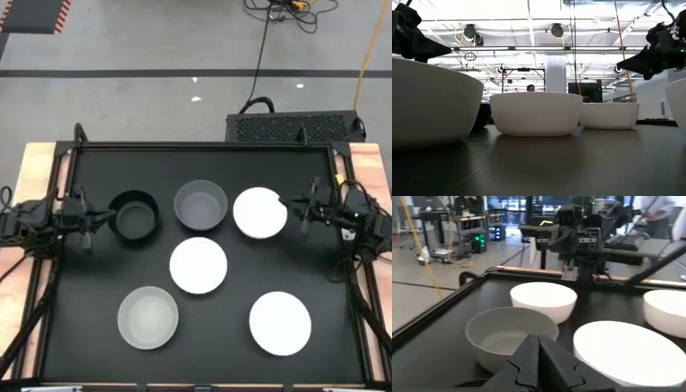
Question: how far r the fingers from the grey bowl at pixel 510,336
In cm, please. Round it.
Answer: Approximately 35 centimetres

